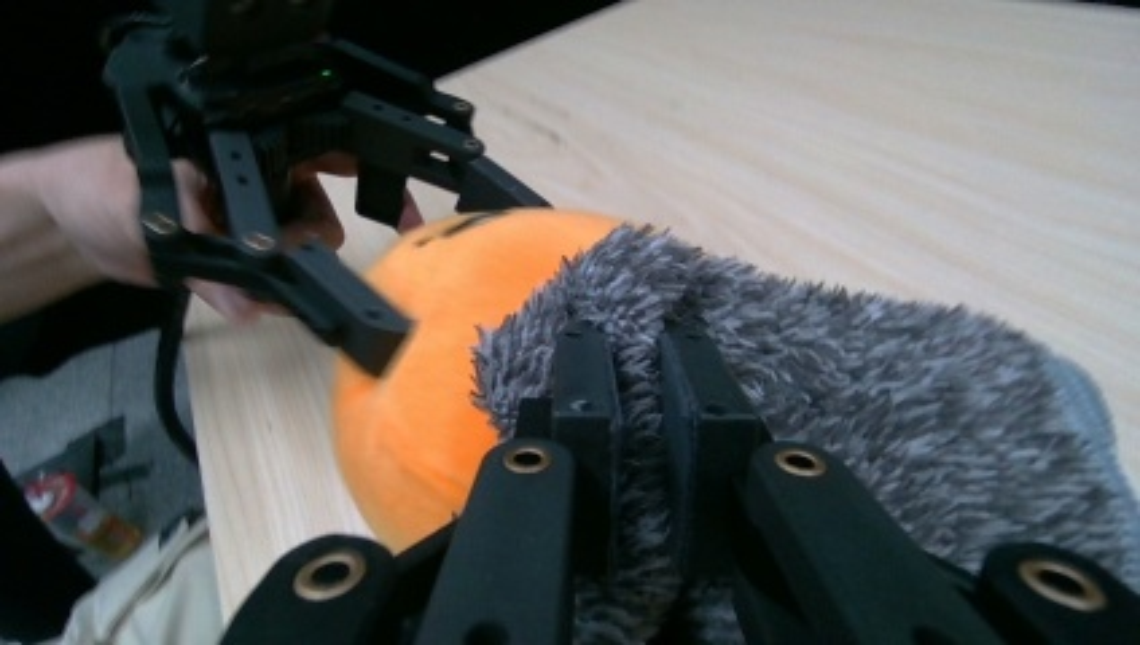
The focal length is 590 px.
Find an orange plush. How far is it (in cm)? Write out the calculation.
Location: (461, 272)
Opposite edges: (355, 499), (511, 214)
Apparent size = √((511 - 355)² + (499 - 214)²) = 325 px
Real size ≈ 8.5 cm
Depth = focal length · real size / apparent size = 590 · 8.5 / 325 = 15.4 cm
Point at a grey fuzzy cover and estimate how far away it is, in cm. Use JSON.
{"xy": [961, 417], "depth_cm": 9.6}
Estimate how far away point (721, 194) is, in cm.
32.1
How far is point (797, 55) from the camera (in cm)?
43.2
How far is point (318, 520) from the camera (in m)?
0.220
